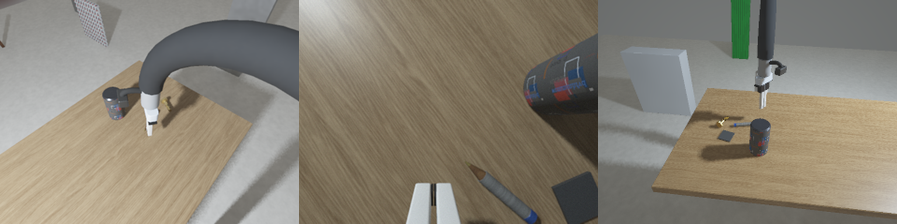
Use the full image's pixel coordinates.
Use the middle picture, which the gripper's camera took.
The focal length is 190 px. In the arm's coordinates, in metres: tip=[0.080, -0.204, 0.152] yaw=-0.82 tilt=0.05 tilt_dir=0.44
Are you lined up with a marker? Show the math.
Marker: at (504, 194)
Spot straight below the gripper: (432, 170)
Error right in the picture ≈ 0.081 m
Error up in the picture ≈ -0.023 m
Picture right, in the arm's axes = (cos(yaw), sin(yaw)) = (cos(-0.82), sin(-0.82)) = (0.682, -0.731)
Picture up, in the arm's axes = (-sin(yaw), cos(yaw)) = (0.731, 0.682)
Move = error right * picture right + error up * picture up = 0.081 * (0.682, -0.731) + (-0.023) * (0.731, 0.682) = (0.038, -0.075) m
Target = tip + move = (0.080, -0.204) + (0.038, -0.075) = (0.118, -0.279) m
Length of the move = sqrt(0.038^2 + (-0.075)^2) = 0.084 m
Lined up (within 0.02 m)? 0.084 >= 0.02, so no
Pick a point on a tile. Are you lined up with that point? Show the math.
Tile: at (579, 198)
Spot straight below the gripper: (432, 170)
Error right in the picture ≈ 0.175 m
Error up in the picture ≈ -0.032 m
Picture right, in the arm's axes = (cos(yaw), sin(yaw)) = (cos(-0.82), sin(-0.82)) = (0.682, -0.731)
Picture up, in the arm's axes = (-sin(yaw), cos(yaw)) = (0.731, 0.682)
Move = error right * picture right + error up * picture up = 0.175 * (0.682, -0.731) + (-0.032) * (0.731, 0.682) = (0.096, -0.150) m
Target = tip + move = (0.080, -0.204) + (0.096, -0.150) = (0.176, -0.354) m
Length of the move = sqrt(0.096^2 + (-0.150)^2) = 0.178 m
Lined up (within 0.02 m)? 0.178 >= 0.02, so no
